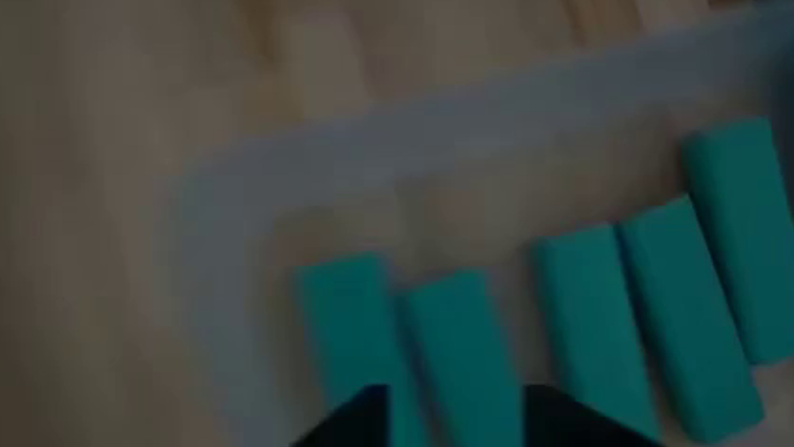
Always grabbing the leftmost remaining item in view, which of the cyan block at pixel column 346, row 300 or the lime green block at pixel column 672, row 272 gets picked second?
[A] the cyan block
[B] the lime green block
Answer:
B
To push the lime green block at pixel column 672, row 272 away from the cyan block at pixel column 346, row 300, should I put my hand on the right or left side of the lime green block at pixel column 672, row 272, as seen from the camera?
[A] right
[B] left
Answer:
B
